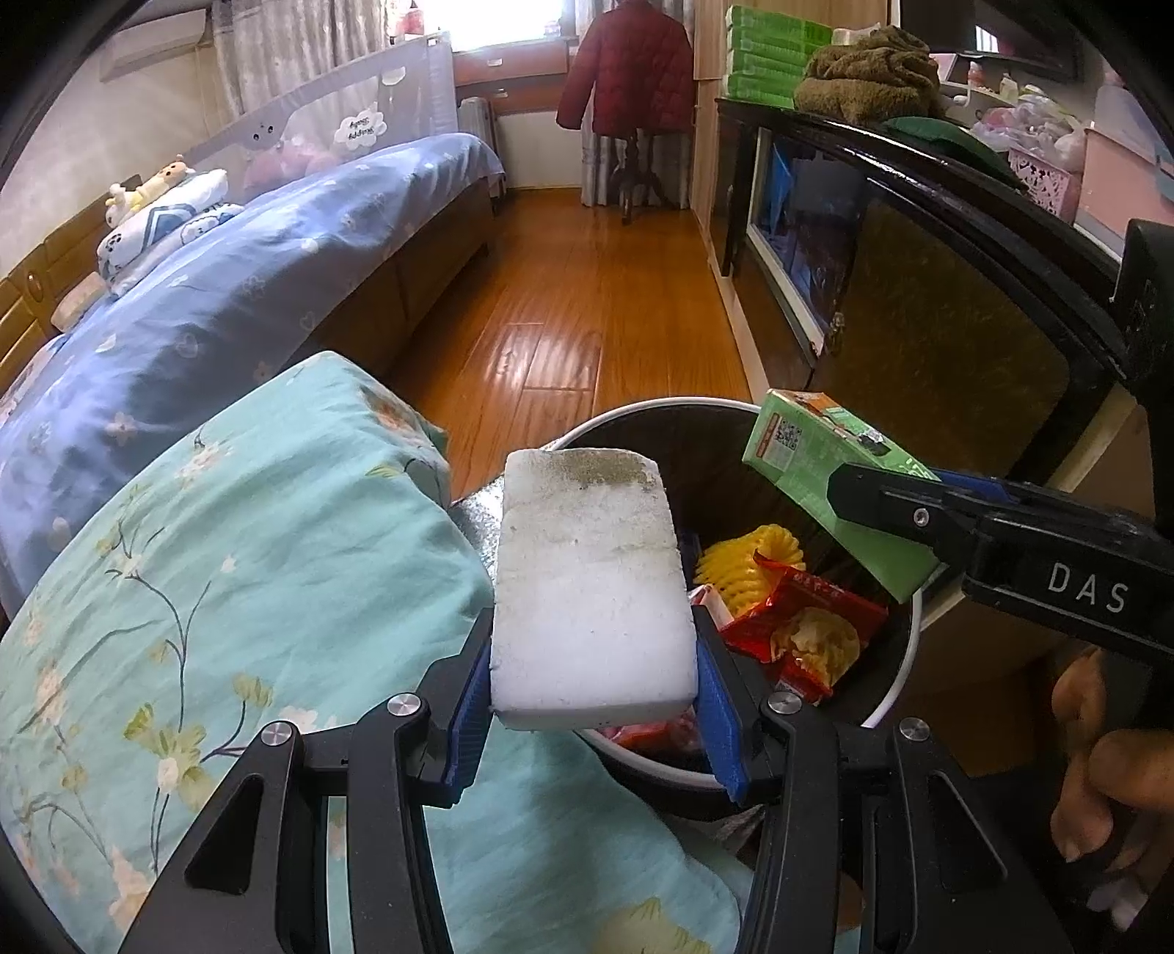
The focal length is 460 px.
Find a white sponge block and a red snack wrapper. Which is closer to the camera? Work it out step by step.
White sponge block: at (590, 580), depth ≈ 10.8 cm
Red snack wrapper: at (809, 617), depth ≈ 20.3 cm
Depths: 10.8 < 20.3
Closer to the camera: white sponge block
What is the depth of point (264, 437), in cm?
22.0
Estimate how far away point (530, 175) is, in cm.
194.2
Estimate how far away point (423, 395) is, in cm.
98.1
